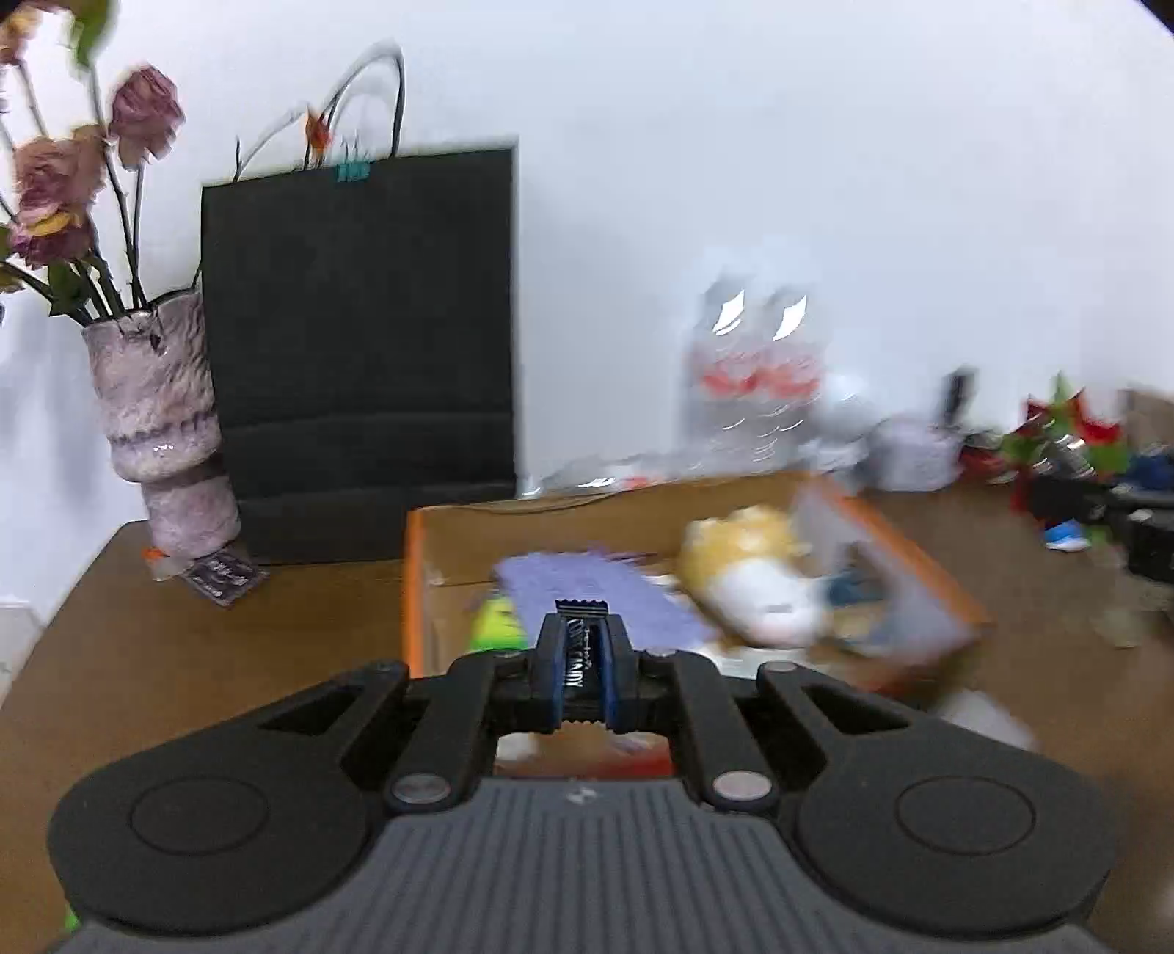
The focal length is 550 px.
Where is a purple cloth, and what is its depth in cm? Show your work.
Pixel: (588, 580)
Edges: (506, 595), (684, 603)
Size in pixels = sqrt((684 - 506)^2 + (603 - 595)^2) = 178 px
Actual size: about 11.7 cm
Depth = focal length * actual size / size in pixels = 550 * 11.7 / 178 = 36.2 cm
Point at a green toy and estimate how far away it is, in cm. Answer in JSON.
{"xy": [496, 624], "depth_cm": 34.4}
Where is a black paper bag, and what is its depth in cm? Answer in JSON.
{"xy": [360, 346], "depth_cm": 36.5}
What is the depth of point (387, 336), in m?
0.365
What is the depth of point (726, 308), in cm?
47.7
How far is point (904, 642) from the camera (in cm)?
32.8
